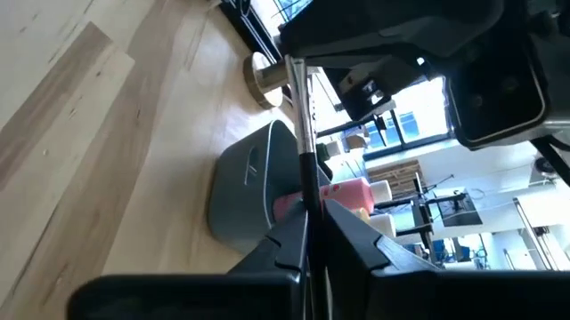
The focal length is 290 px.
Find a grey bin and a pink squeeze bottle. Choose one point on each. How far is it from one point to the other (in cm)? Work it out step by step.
Grey bin: at (256, 176), depth ≈ 27.3 cm
Pink squeeze bottle: at (357, 194), depth ≈ 36.6 cm
Gap in the image plane ≈ 12.1 cm
Depth gap = 36.6 - 27.3 = 9.3 cm
Total distance = √(gap in the image plane² + depth gap²) = √(12.1² + 9.3²) = 15.3 cm
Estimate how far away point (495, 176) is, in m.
5.00
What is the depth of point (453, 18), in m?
0.11
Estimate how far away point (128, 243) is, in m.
0.22
